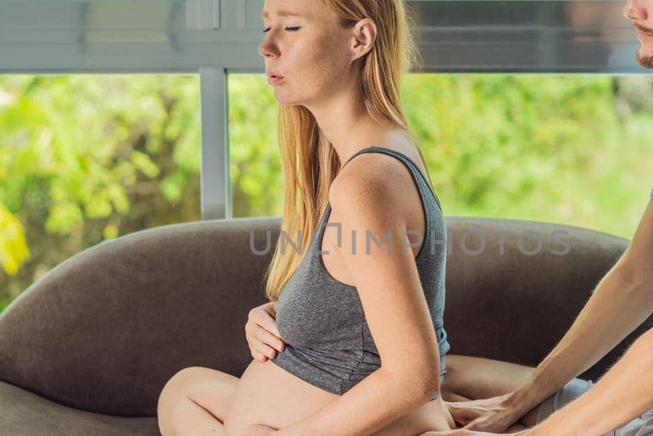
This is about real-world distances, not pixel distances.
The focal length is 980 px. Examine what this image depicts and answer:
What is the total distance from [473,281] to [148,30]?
1123 millimetres

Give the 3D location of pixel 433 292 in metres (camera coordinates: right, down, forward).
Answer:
(0.17, 0.12, 1.55)

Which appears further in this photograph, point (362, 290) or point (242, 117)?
point (242, 117)

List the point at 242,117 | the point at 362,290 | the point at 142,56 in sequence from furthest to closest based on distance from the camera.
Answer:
the point at 242,117 > the point at 142,56 > the point at 362,290

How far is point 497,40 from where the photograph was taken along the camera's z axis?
2.56m

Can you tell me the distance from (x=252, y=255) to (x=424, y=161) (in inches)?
32.1

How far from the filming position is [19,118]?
372 cm

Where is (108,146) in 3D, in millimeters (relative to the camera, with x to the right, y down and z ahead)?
(-800, -262, 3700)

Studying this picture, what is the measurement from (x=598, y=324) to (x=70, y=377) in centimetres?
117

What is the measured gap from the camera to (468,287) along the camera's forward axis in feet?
7.28

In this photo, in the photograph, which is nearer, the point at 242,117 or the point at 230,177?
the point at 230,177

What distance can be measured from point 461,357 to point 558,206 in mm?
2018

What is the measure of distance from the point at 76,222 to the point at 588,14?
2073 mm

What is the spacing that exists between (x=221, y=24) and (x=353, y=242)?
139 centimetres

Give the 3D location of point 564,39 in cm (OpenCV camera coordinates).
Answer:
(63, -47, 255)

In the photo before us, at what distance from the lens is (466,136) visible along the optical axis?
361cm

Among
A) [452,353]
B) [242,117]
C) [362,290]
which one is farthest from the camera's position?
[242,117]

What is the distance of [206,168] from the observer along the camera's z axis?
2702 millimetres

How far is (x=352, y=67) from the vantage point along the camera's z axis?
1.62 meters

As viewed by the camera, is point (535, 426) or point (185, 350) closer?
point (535, 426)

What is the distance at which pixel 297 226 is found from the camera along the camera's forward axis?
182 cm

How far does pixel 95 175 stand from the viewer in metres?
3.73

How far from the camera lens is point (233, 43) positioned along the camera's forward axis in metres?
2.65
